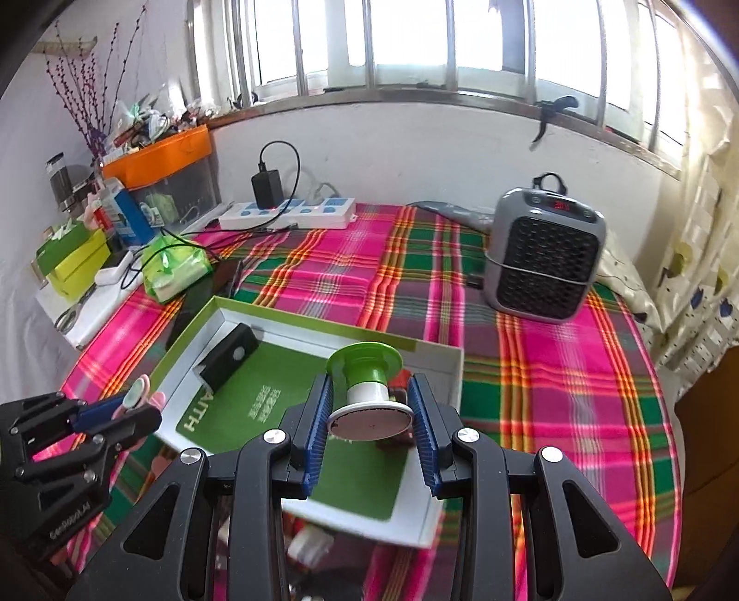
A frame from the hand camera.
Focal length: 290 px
[request] Tell me the distance from the viewpoint to pixel x=320, y=168. (Unit: cm)
[reply] 50.0 cm
[request] From this vantage point, how far off is the green-and-white spool at pixel x=367, y=389 (cm)?
[reply] 10.4 cm
[request] If you measured from the camera, would pixel x=461, y=326 or pixel x=348, y=467 be closer?
[reply] pixel x=348, y=467
